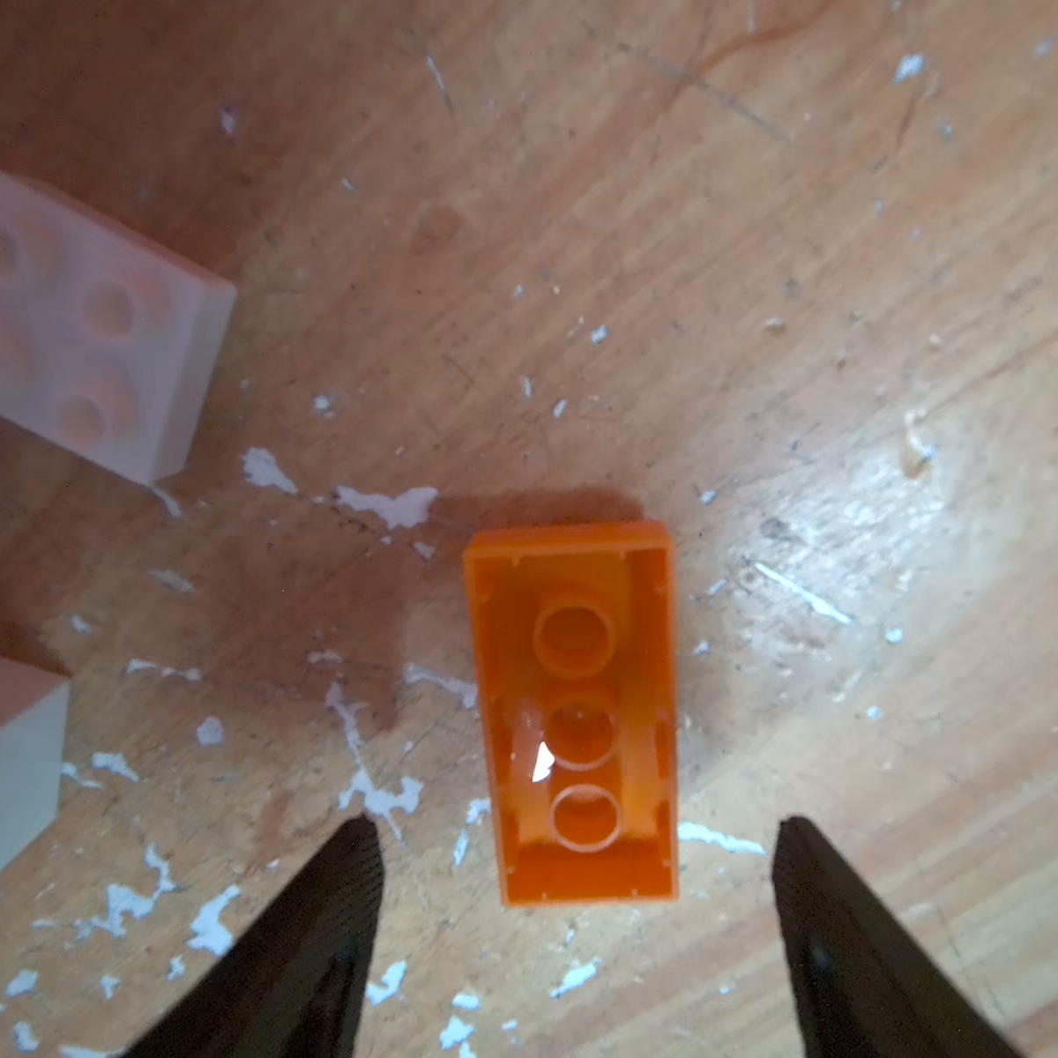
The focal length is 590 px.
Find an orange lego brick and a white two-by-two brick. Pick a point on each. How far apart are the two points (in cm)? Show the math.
Orange lego brick: at (574, 713), depth ≈ 9.7 cm
White two-by-two brick: at (83, 329), depth ≈ 8.4 cm
Difference across the image ≈ 8.9 cm
Depth difference = 9.7 − 8.4 = 1.3 cm
Straight-line distance = √(difference across the image² + depth difference²) = √(8.9² + 1.3²) = 9.0 cm
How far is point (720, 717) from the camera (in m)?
0.11
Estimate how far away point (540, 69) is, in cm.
8.3
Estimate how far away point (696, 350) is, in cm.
9.3
